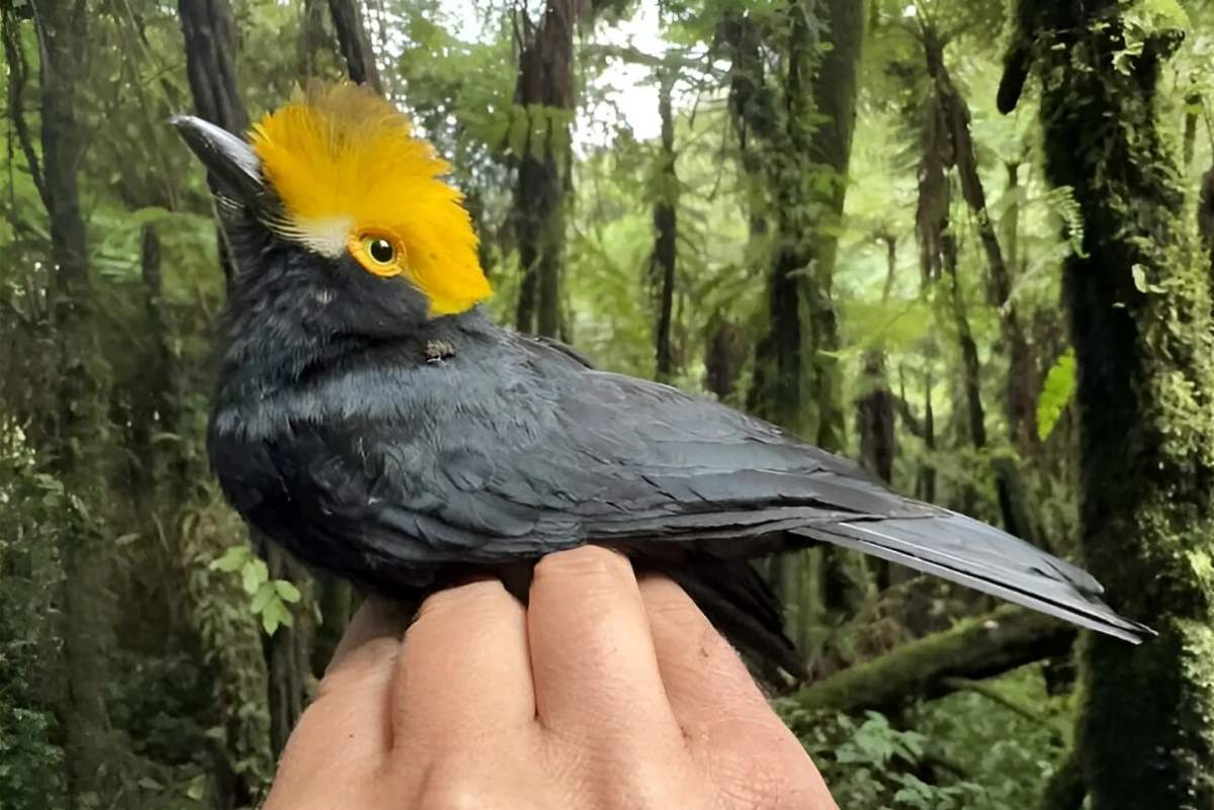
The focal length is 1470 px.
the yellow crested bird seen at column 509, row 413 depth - 0.282m
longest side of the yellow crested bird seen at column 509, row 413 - 0.205m
